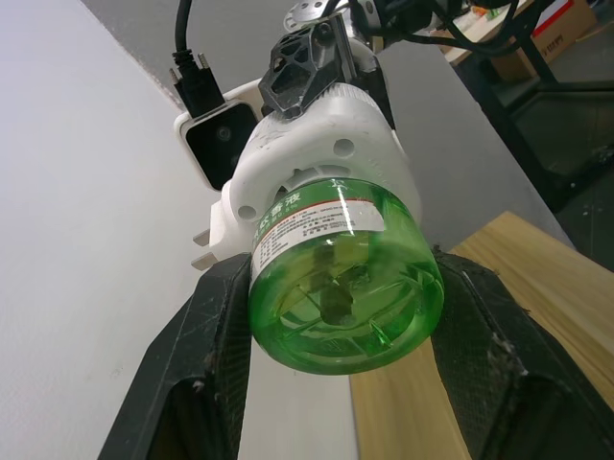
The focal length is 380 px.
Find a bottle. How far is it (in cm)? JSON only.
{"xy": [346, 289], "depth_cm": 7.8}
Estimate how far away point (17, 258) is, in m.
0.247
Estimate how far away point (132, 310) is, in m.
0.289
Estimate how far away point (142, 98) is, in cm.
58.8
